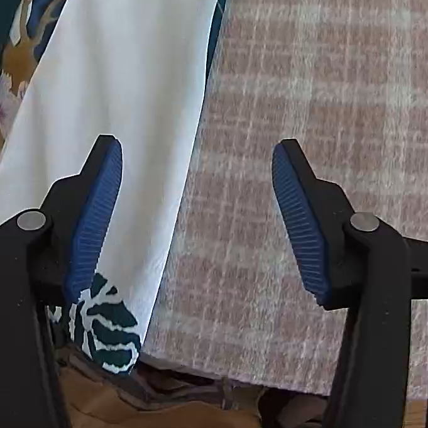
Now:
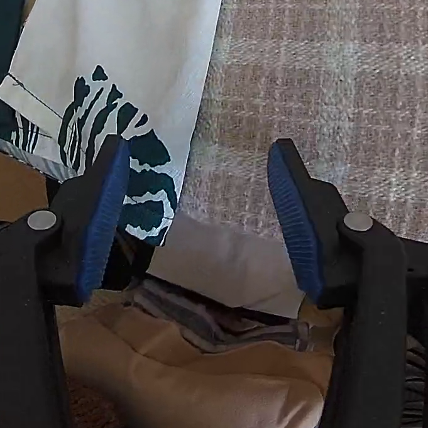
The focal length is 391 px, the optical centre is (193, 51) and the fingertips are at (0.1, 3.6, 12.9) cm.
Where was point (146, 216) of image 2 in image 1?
[118, 358]
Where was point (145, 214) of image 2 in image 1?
[117, 357]
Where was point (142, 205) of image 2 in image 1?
[115, 351]
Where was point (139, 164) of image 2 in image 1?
[112, 324]
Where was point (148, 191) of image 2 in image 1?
[120, 343]
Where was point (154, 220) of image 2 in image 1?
[124, 361]
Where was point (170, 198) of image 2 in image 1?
[136, 347]
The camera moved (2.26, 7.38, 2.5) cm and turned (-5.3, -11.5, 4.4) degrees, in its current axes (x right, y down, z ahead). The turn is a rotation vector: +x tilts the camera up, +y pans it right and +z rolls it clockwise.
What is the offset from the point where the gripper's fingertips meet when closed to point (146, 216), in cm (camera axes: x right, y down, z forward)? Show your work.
In image 1: (118, 358)
Lens distortion: too large to triangulate
Estimated depth ≈ 13.5 cm
Right of the camera ≈ -1.7 cm
Down from the camera ≈ 6.1 cm
Offset = (right, down, depth) - fingertips = (-1.7, 6.1, 13.5) - (0.1, 3.6, 12.9) = (-1.8, 2.5, 0.6) cm
Would the fingertips close on that exact spot? no
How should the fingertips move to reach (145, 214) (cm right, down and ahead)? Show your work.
In image 1: (117, 357)
Lens distortion: too large to triangulate
Estimated depth ≈ 13.5 cm
Right of the camera ≈ -1.8 cm
Down from the camera ≈ 6.0 cm
Offset = (right, down, depth) - fingertips = (-1.8, 6.0, 13.5) - (0.1, 3.6, 12.9) = (-1.9, 2.4, 0.6) cm
Would the fingertips close on that exact spot? no
